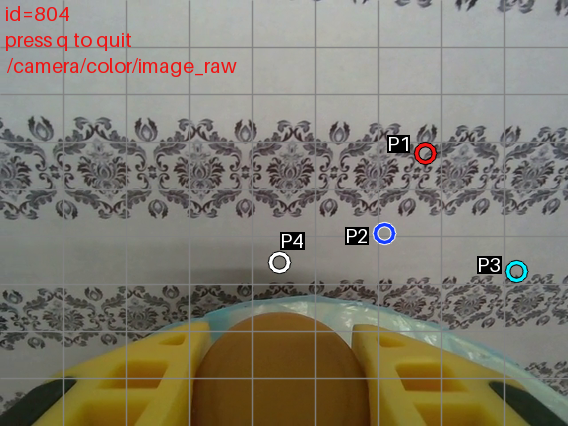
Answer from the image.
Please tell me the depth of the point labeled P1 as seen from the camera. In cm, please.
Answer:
23.6
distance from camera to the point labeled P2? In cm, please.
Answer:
27.1
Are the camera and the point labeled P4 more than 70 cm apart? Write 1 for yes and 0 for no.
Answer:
0
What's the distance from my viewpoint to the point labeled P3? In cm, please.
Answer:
30.8
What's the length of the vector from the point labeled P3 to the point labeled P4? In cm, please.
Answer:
21.4
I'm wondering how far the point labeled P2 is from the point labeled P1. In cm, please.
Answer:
6.8
